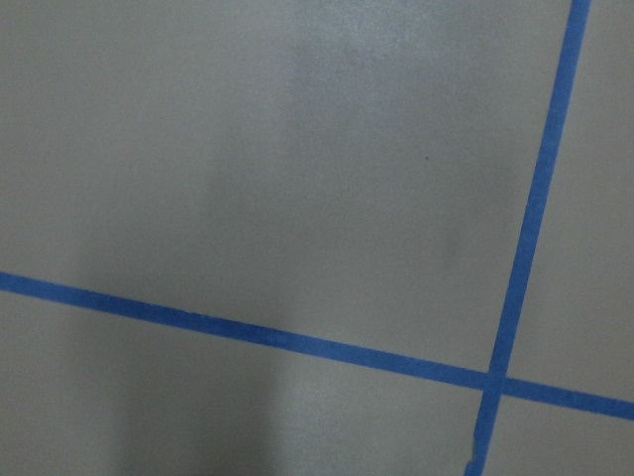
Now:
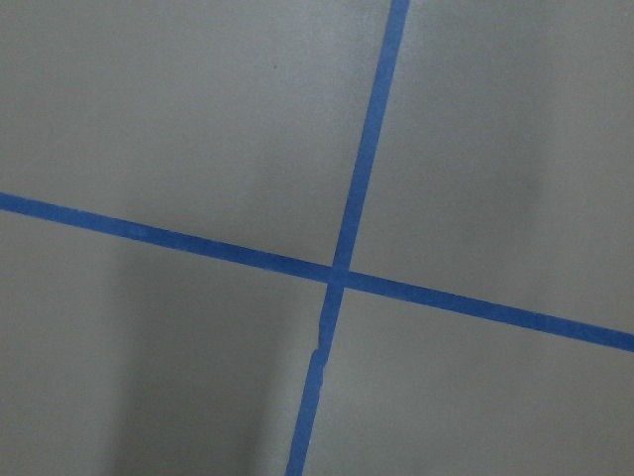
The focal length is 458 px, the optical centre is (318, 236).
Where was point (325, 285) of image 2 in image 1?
[480, 392]
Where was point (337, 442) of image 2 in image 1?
out of view
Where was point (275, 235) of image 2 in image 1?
[426, 339]
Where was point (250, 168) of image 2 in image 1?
[397, 265]
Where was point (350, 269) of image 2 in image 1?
[508, 375]
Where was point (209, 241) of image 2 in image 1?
[352, 346]
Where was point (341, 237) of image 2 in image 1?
[498, 341]
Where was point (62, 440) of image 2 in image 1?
out of view
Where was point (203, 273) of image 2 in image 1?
[345, 381]
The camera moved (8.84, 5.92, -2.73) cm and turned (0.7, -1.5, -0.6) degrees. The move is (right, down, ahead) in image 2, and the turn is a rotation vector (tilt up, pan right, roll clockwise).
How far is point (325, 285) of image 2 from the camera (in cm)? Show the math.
Match in image 1: (480, 392)
Lens distortion: small
Without the rotation = (480, 392) rotated by (-0.7, 1.5, 0.6) degrees = (493, 402)
Parallax in x = 493 − 325 = 168 px
Pixels from centre = 493 − 318 = 175 px
Depth = (focal length × move right − pixels from centre × move ahead) / parallax = (458 × 8.84 − 175 × (-2.73)) / 168 = (4048.72 − (-477.75)) / 168 = 4526.47 / 168 = 26.9 cm
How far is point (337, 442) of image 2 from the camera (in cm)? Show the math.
Match in image 1: out of view, so can't triangulate
Depth by eye ≈ 27.1 cm
